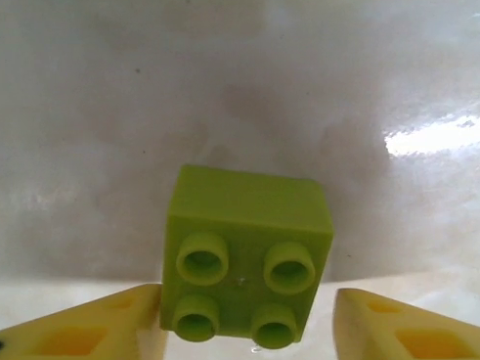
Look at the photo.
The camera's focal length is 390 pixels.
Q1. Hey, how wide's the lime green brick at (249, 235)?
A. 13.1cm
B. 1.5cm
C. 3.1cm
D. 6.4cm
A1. C

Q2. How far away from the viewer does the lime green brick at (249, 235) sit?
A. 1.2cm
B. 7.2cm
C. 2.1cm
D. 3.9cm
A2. B

